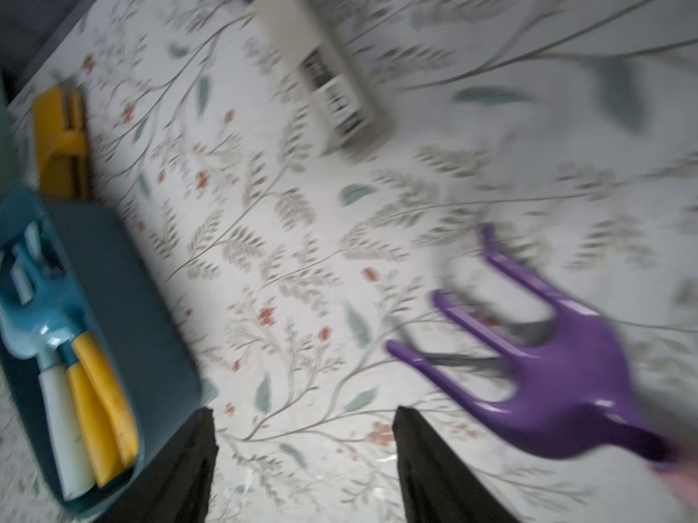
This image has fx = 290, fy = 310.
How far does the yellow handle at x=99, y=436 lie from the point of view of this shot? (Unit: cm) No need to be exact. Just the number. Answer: 25
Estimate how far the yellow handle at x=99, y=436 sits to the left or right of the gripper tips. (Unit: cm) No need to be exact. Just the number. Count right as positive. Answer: -18
